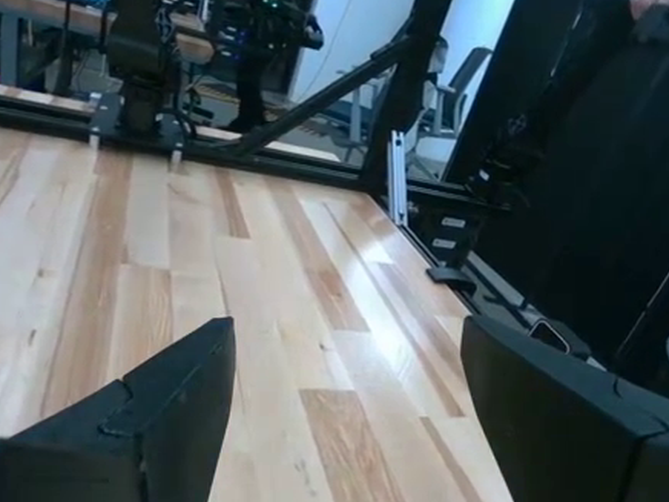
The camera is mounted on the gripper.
[request] which one is more distant point (204,23) or point (85,118)
[reply] point (204,23)
[request] How far away does point (369,372) sit from the point where this was shot?
[reply] 16.0 in
[request] Which of the two, point (451,33) or point (525,355), is further from the camera?
[reply] point (451,33)
[request] Is the camera closer to point (390,189) than to point (95,418)?
[reply] no
